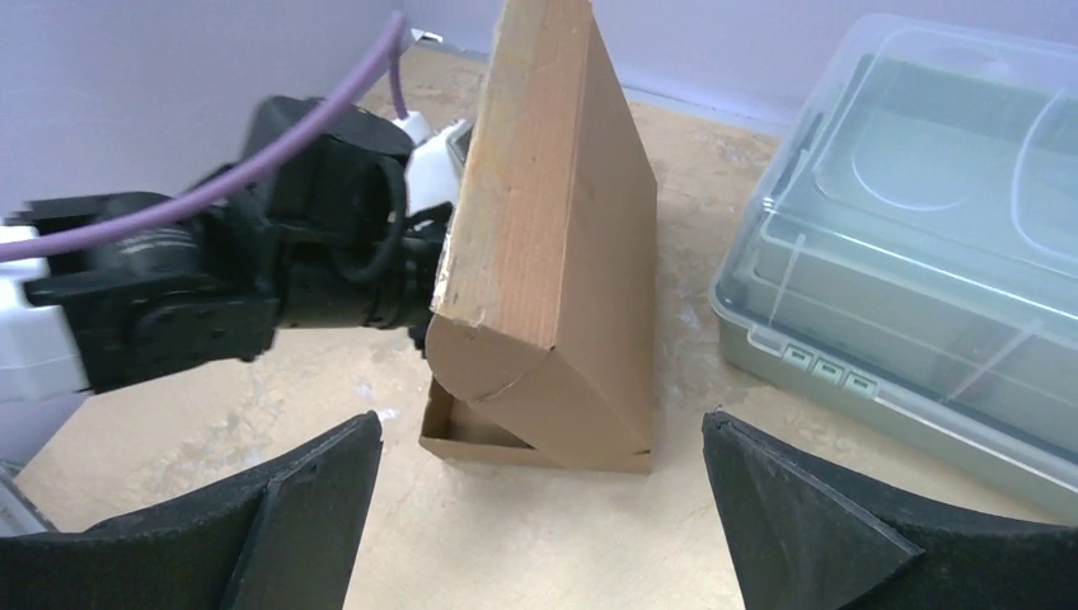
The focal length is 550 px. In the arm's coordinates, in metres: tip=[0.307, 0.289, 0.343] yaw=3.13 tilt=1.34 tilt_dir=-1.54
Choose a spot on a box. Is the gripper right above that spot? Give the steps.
Box: at (896, 295)
Where the gripper would land: (627, 554)
Gap right in the picture ~ 0.165 m
Gap up in the picture ~ 0.104 m
Picture right, in the arm's axes = (cos(yaw), sin(yaw)) = (cos(3.13), sin(3.13)) = (-1.000, 0.012)
Picture up, in the arm's axes = (-sin(yaw), cos(yaw)) = (-0.012, -1.000)
Move = gap right * picture right + gap up * picture up = 0.165 * (-1.000, 0.012) + 0.104 * (-0.012, -1.000) = (-0.166, -0.102) m
Target = tip + move = (0.307, 0.289) + (-0.166, -0.102) = (0.141, 0.187) m
Length of the move = sqrt((-0.166)**2 + (-0.102)**2) = 0.195 m
Lined up (within 0.02 m)? 0.195 >= 0.02, so no
